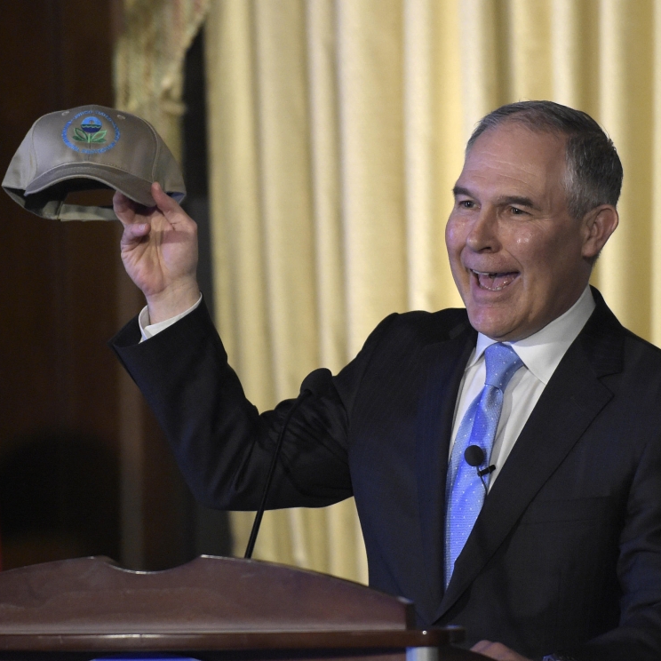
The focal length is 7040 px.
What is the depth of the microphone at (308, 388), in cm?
773.9
